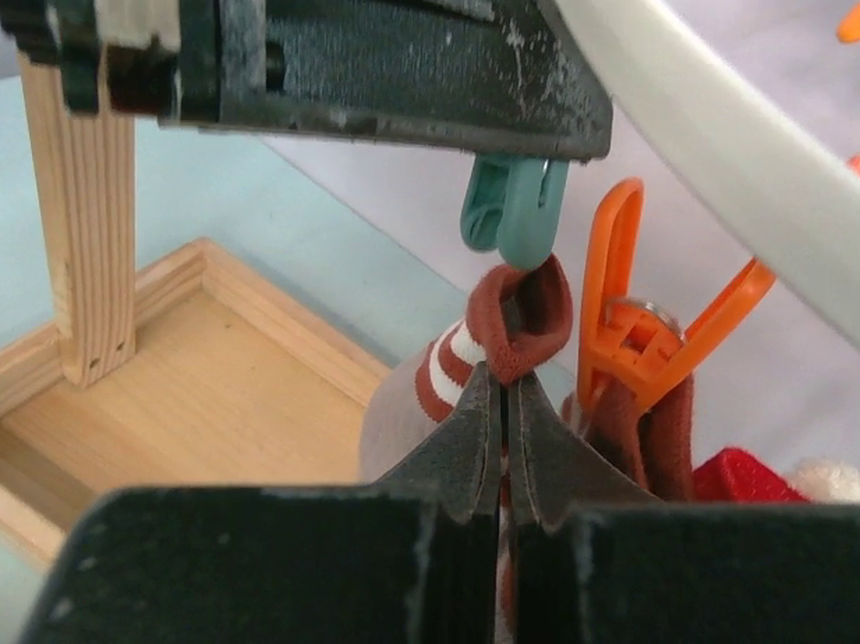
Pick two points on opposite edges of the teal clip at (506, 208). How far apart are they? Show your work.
Actual span ≈ 2.2 cm
Opposite edges: (465, 200), (558, 218)
Span in the image = √((558 − 465)² + (218 − 200)²) = 95 px
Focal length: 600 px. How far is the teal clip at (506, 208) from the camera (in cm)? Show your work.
Distance from the camera = focal length × actual span / span in the image = 600 × 2.2 / 95 = 13.9 cm
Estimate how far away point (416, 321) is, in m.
0.606
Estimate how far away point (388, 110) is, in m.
0.102
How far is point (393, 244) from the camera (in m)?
0.663
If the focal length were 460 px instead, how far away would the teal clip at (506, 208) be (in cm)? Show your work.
Distance from the camera = focal length × actual span / span in the image = 460 × 2.2 / 95 = 10.7 cm
